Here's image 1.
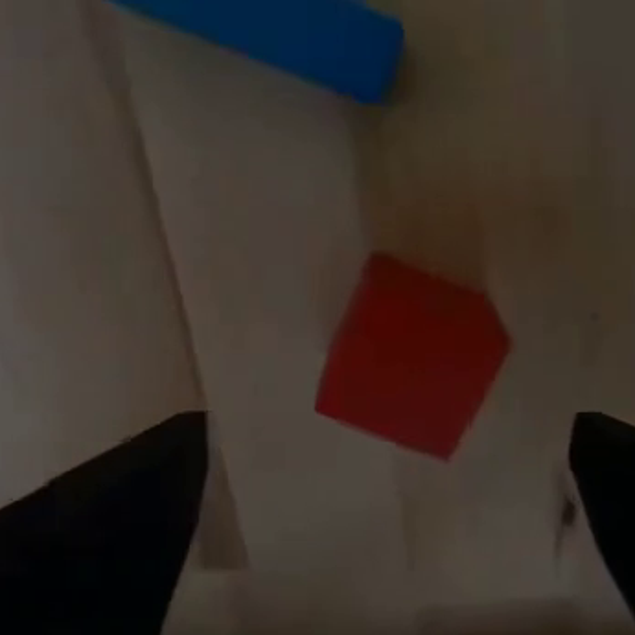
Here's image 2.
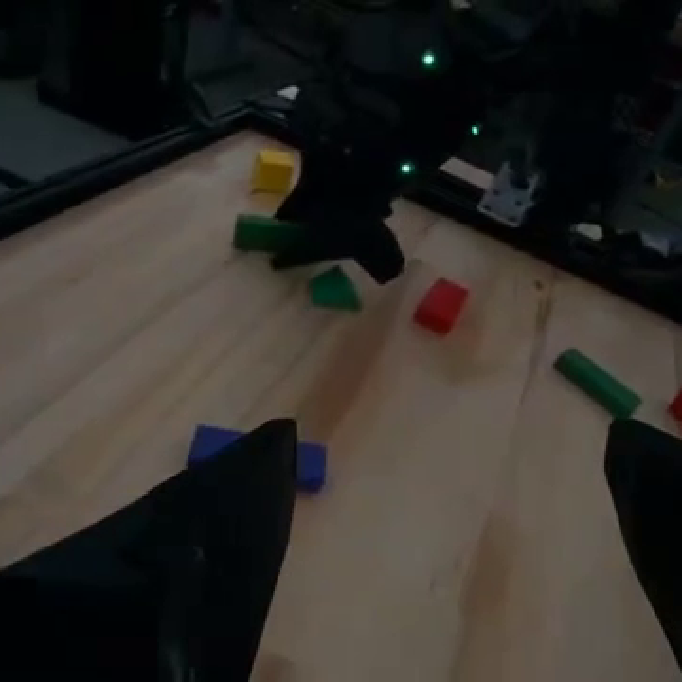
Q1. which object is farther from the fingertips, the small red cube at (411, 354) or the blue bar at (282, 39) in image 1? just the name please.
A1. the blue bar

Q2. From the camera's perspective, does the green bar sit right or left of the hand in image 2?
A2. right

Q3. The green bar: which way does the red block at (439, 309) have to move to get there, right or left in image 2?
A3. right

